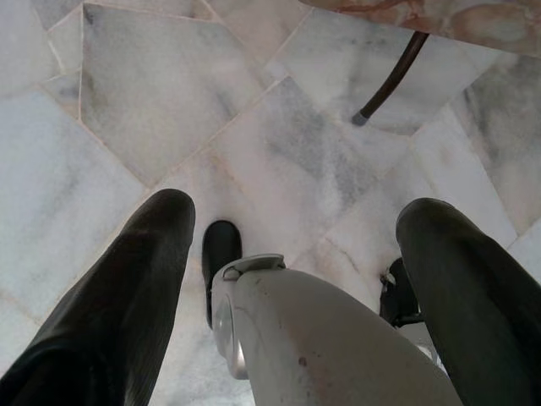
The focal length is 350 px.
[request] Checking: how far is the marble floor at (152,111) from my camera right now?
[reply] The camera is 61.1 cm from the marble floor at (152,111).
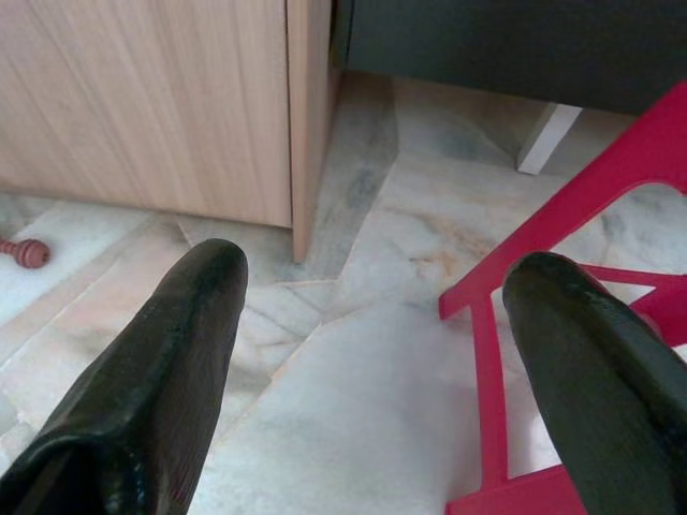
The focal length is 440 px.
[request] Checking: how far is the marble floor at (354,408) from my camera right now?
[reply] The camera is 56.0 cm from the marble floor at (354,408).
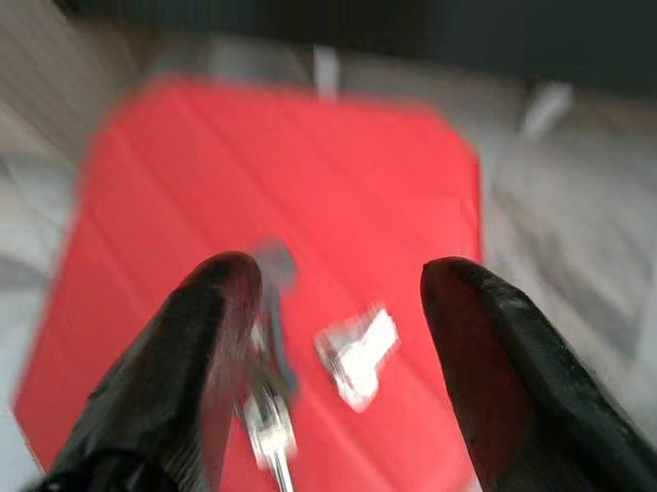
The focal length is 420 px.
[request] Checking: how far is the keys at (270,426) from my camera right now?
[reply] The camera is 22.0 cm from the keys at (270,426).
